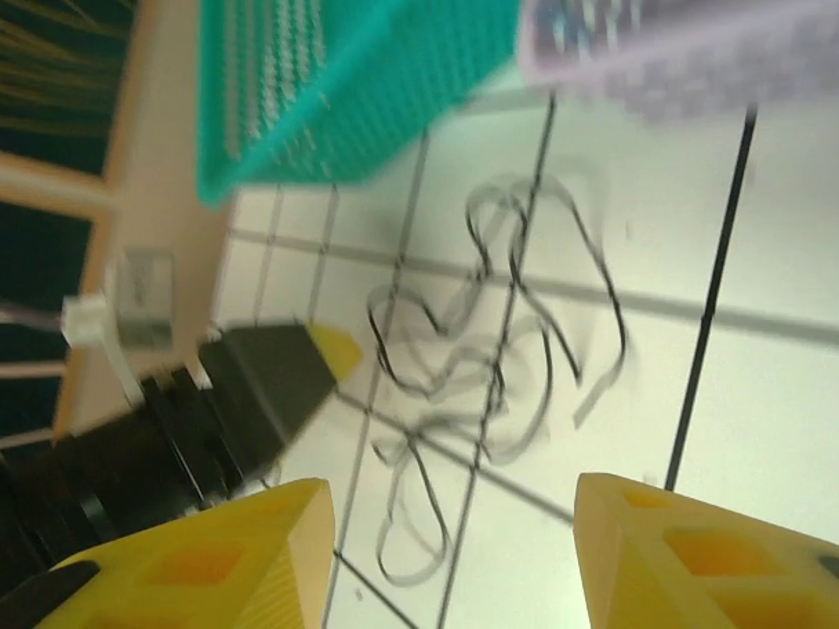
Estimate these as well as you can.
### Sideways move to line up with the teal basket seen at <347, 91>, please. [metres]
Looks like 0.049 m to the left.

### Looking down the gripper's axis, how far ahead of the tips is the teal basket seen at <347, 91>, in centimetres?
That'd be 21.4 cm.

